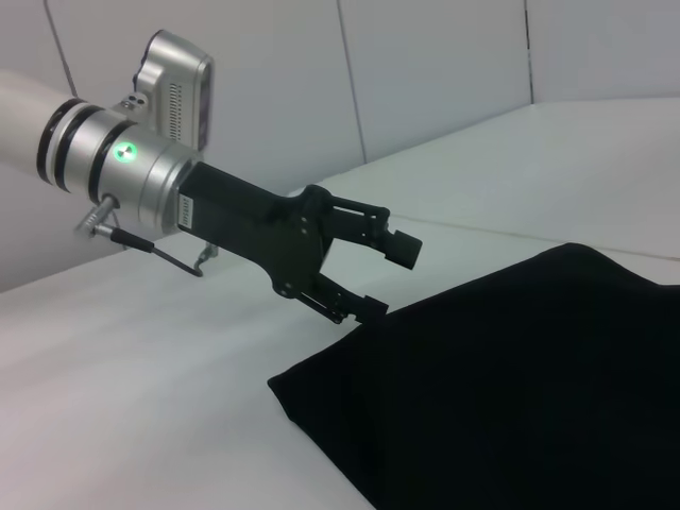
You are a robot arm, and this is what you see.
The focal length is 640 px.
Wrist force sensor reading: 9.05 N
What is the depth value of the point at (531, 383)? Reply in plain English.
It's 35.2 cm away.
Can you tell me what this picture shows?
A silver robot arm with a black two-fingered gripper reaches over a white surface beside a piece of black fabric.
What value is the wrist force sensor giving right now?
The wrist force sensor reads 9.05 N.
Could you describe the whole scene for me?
A silver robot arm with black bands, a small green light and a black gripper comes in from the left. Dark, cloth-like material fills the lower right of the view, lying on a white surface. Behind it are plain pale panels with thin dark seams between them.
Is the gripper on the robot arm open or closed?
It is open.
